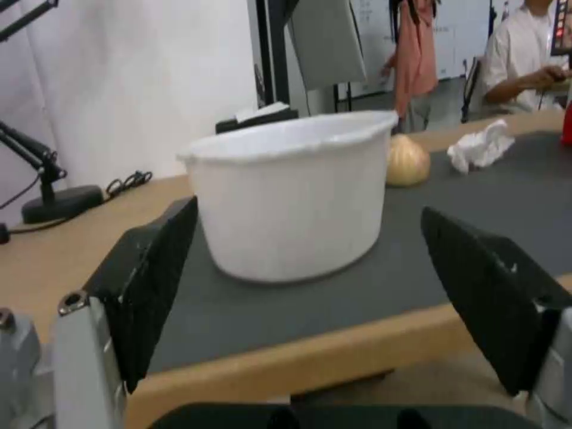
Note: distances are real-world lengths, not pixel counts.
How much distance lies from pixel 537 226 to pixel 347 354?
0.698 ft

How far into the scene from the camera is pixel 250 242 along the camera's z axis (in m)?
0.244

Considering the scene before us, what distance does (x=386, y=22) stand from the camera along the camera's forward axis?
2.748 metres

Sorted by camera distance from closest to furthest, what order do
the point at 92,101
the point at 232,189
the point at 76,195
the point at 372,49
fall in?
1. the point at 232,189
2. the point at 76,195
3. the point at 92,101
4. the point at 372,49

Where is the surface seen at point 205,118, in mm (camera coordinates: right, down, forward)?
(-226, -206, 829)

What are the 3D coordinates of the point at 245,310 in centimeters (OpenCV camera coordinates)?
(-3.1, 5.8, 23.4)

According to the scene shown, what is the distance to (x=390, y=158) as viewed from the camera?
1.394 feet

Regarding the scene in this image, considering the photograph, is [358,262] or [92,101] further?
[92,101]

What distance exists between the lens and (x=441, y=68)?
291.6 cm

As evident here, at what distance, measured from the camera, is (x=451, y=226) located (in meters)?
0.102

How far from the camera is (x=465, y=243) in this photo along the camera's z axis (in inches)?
3.75

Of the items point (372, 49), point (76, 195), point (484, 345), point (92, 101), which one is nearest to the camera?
point (484, 345)

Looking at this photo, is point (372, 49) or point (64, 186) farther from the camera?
point (372, 49)

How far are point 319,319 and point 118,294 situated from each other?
157 mm

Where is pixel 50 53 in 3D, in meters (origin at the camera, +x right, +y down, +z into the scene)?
(-0.615, -0.317, 0.754)

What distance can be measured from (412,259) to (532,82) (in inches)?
74.45

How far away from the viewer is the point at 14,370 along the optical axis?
0.071 m

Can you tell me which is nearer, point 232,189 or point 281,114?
point 232,189

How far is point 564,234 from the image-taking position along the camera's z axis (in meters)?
0.248

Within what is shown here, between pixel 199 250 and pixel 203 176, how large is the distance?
0.411ft

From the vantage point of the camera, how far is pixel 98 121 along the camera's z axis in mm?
799

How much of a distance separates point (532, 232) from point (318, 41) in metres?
1.737

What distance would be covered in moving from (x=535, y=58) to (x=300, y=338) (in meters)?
2.297
